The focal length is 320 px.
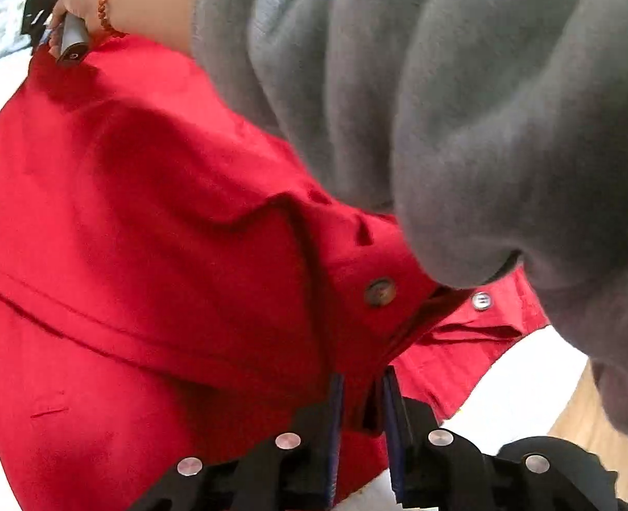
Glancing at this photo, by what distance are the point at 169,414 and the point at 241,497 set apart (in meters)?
0.08

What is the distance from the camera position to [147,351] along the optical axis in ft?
0.38

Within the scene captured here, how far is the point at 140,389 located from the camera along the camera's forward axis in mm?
107

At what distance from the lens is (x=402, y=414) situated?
0.251 feet

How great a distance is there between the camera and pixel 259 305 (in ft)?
0.44

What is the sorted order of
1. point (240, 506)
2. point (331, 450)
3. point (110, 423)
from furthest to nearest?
point (110, 423) > point (331, 450) > point (240, 506)

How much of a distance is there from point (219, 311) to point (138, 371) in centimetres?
4.4

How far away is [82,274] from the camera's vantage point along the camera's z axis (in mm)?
114

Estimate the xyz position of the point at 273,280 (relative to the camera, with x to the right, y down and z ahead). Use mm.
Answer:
(-17, 11, 135)

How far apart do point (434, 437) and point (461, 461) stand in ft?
0.04

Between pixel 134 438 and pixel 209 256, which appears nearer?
pixel 134 438

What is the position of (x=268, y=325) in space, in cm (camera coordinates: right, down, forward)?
(-1.9, 2.9, 13.2)

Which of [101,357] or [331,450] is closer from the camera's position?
[331,450]

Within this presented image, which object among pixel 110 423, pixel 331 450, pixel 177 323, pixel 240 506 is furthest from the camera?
pixel 177 323

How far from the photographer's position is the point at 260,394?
125 mm

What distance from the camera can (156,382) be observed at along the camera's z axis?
11.2 cm

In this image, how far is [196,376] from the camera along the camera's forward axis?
0.12 metres

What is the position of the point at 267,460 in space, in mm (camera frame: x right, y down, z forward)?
(-12, 44, 60)

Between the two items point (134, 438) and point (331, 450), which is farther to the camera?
point (134, 438)

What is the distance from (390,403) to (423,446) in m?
0.02

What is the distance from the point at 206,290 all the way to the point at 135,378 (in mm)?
49

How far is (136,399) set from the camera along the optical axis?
0.340 ft
